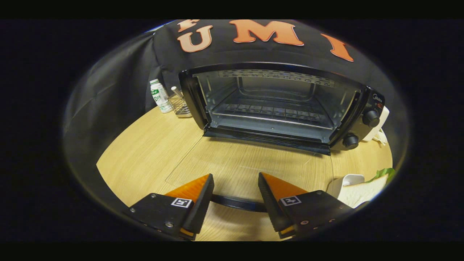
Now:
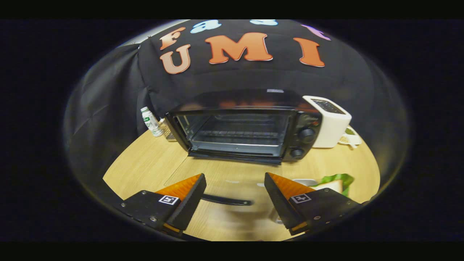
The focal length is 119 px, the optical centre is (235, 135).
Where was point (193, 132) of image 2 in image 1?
[215, 103]
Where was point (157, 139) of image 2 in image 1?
[165, 116]
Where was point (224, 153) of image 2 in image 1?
[257, 134]
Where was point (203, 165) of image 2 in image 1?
[224, 150]
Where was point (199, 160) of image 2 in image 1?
[218, 142]
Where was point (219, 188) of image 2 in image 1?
[247, 184]
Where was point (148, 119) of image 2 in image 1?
[157, 92]
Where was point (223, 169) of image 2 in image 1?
[252, 156]
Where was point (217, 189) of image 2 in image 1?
[243, 186]
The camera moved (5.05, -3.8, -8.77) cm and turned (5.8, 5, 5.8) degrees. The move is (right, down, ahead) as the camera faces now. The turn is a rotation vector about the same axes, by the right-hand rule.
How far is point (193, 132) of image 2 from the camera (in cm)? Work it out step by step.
Same point in image 1: (215, 103)
Lens distortion: too large to triangulate
Estimated depth ≈ 33.9 cm
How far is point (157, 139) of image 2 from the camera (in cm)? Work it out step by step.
Same point in image 1: (165, 116)
Lens distortion: too large to triangulate
Estimated depth ≈ 48.3 cm
